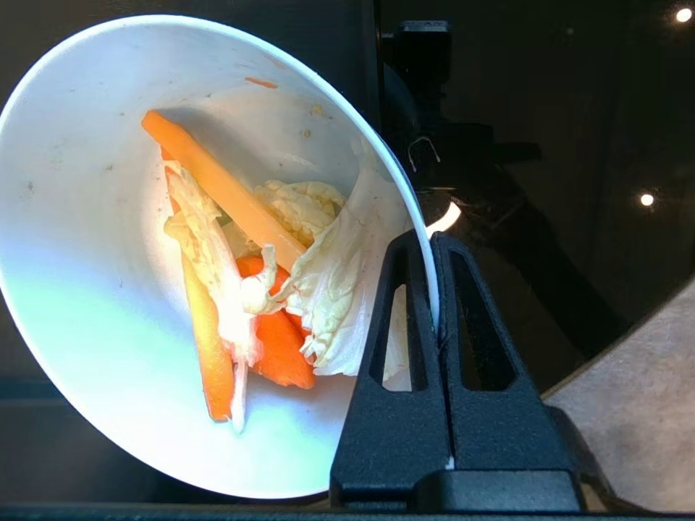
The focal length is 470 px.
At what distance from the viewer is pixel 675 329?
66.0 centimetres

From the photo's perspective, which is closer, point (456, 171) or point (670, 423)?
point (456, 171)

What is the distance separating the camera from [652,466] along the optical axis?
0.768 metres

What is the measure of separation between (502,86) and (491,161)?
0.031 m

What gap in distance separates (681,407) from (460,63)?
79.4 centimetres

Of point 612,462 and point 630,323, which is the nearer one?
point 630,323

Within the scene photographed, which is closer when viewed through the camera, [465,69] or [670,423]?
[465,69]

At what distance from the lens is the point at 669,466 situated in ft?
2.505

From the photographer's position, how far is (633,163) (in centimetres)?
19.1

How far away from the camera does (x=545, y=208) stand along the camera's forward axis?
0.205m

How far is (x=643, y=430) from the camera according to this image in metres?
0.739

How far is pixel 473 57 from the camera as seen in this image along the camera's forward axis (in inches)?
7.43

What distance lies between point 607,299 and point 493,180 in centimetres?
8.1

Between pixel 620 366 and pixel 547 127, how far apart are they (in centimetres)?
65.2

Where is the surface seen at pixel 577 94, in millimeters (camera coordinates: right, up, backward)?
(96, 70, -186)

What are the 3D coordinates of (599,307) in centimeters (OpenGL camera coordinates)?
(12.2, -2.3, -21.5)

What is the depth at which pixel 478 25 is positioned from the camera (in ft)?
0.605

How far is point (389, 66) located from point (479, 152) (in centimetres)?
5.3

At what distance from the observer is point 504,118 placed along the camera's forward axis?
194mm

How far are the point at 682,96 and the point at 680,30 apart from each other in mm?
25

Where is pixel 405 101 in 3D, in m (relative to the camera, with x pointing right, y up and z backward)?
(0.025, 0.067, -0.196)
